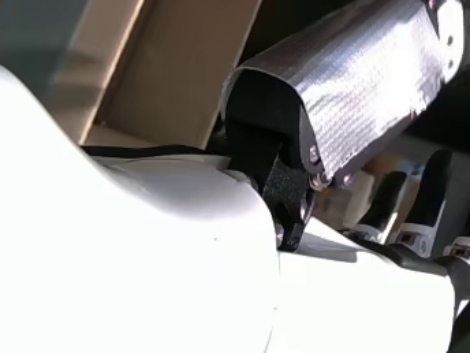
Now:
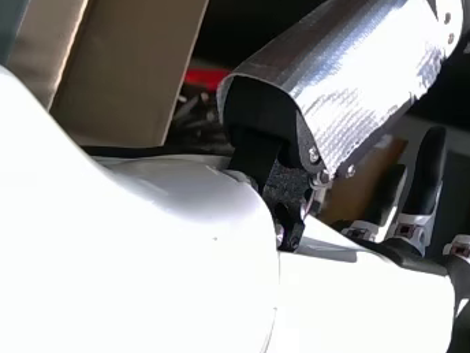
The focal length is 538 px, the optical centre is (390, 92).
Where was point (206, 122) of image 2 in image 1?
hidden
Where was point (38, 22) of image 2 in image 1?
[98, 19]
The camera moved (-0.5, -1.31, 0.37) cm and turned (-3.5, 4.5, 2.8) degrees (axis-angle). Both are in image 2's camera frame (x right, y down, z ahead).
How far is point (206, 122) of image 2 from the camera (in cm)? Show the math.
In image 1: hidden, so can't triangulate
Depth ≈ 132.8 cm
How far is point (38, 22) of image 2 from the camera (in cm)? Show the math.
In image 1: (98, 19)
Lens distortion: small
With the camera's turn undone = (98, 19) rotated by (3.5, -4.5, -2.8) degrees = (33, -3)
Disparity in y = -3 - 22 = -25 px
Pixels from centre = -3 - 92 = -95 px
Depth = (focal length * move down - pixels from centre * move ahead) / disparity = (538 * (-1.31) - (-95) * 0.37) / (-25) = (-704.78 - (-35.15)) / (-25) = -669.63 / (-25) = 26.8 cm
